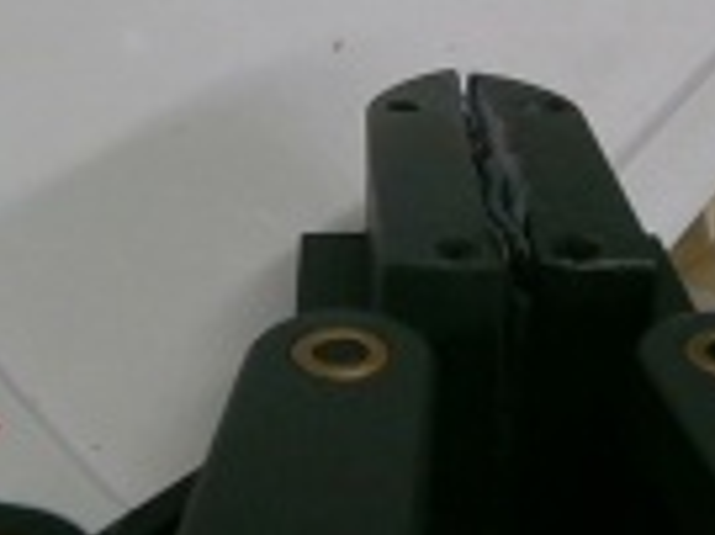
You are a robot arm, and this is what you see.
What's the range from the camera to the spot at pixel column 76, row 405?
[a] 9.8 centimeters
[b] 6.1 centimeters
[a] 9.8 centimeters
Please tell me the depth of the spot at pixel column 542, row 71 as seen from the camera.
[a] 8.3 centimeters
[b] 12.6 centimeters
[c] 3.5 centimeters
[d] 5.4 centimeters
[b] 12.6 centimeters
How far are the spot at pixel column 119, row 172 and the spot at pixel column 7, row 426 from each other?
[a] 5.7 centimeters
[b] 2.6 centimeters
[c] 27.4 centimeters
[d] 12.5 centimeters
[b] 2.6 centimeters
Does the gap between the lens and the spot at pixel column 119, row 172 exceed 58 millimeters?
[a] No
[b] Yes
[b] Yes
